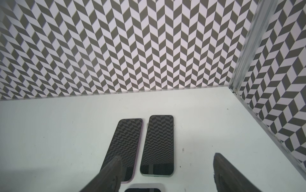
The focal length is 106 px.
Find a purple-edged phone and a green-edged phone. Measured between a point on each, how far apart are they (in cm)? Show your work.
Purple-edged phone: at (126, 144), depth: about 25.6 cm
Green-edged phone: at (158, 143), depth: about 25.4 cm
Gap in the image plane: about 7.6 cm
Depth gap = 25.6 - 25.4 = 0.2 cm
Straight-line distance = sqrt(gap in the image plane^2 + depth gap^2) = sqrt(7.6^2 + 0.2^2) = 7.6 cm
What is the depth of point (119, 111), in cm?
34.9
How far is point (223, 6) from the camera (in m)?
0.30
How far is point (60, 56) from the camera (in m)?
0.36
